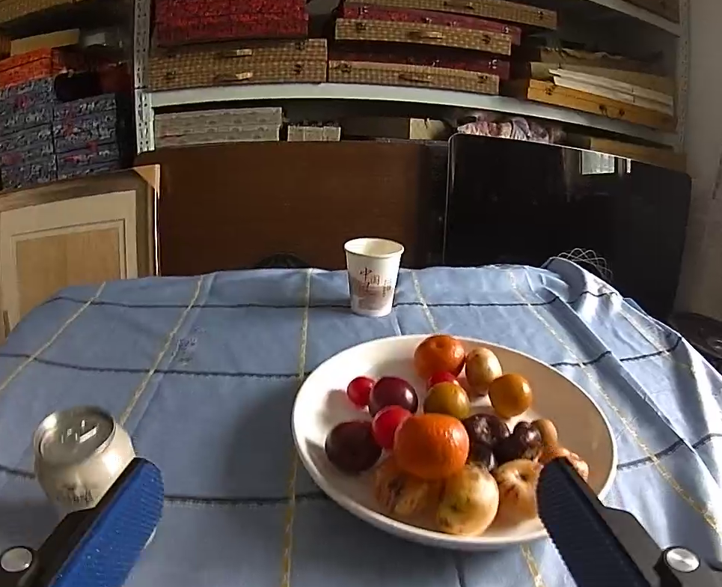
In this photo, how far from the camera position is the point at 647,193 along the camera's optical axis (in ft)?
4.459

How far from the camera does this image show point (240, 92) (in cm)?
123.3

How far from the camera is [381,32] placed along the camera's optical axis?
3.933 ft

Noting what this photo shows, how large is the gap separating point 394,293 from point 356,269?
97mm

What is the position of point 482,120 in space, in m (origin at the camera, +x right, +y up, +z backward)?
(0.406, 0.583, -1.427)

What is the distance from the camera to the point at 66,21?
1.182 metres

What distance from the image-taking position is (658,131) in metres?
1.394

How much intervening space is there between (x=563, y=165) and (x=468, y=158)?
31.9 centimetres

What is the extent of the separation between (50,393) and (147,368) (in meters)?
0.110

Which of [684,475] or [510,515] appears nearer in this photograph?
[510,515]

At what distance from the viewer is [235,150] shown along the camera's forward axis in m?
1.290

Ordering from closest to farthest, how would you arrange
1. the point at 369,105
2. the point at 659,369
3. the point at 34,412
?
the point at 34,412 < the point at 659,369 < the point at 369,105

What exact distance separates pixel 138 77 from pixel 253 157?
453 mm

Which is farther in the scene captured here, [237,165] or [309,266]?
[309,266]

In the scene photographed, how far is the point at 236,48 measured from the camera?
117.2cm

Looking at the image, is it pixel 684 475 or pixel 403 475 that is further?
pixel 684 475

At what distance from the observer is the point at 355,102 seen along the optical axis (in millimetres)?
1390

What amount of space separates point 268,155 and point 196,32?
433 millimetres

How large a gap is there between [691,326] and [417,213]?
3.349 feet

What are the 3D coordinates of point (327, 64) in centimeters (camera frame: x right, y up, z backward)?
(-9.4, 67.4, -123.3)

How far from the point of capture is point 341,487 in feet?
0.928

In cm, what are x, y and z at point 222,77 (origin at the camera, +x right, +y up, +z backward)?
(-39.5, 63.8, -119.8)

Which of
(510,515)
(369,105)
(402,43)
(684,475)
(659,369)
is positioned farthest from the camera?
(369,105)
